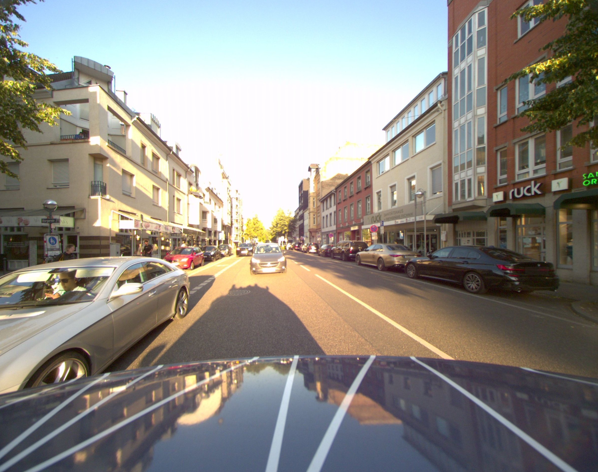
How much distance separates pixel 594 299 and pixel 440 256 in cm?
380

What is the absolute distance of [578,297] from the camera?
6631 millimetres

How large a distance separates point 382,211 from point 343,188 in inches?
460

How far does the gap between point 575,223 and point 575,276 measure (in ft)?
5.91

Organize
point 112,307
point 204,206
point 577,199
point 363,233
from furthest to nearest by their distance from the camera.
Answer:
1. point 204,206
2. point 363,233
3. point 577,199
4. point 112,307

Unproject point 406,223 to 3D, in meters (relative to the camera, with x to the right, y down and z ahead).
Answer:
(7.27, -0.80, 15.42)

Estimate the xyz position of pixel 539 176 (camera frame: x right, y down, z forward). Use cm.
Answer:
(949, -232, 909)

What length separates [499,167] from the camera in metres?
10.6

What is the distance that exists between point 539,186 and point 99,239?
2095 cm

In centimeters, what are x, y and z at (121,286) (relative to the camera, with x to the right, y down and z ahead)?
(-256, 73, 322)

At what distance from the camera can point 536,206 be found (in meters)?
8.99

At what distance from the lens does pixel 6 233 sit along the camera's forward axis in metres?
13.7

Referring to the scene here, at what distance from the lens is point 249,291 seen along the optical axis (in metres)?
7.66

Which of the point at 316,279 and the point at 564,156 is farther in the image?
the point at 316,279

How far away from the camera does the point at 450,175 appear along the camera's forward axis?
1324 centimetres

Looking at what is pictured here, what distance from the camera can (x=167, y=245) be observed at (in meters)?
21.0

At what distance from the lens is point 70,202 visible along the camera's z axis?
505 inches

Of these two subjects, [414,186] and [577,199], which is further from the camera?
[414,186]

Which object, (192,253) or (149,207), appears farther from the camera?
(149,207)

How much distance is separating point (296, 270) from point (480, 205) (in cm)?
964

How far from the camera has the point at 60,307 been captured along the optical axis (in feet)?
10.6

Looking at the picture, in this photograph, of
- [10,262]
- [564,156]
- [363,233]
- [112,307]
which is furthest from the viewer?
[363,233]

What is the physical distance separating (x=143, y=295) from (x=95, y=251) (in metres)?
12.8
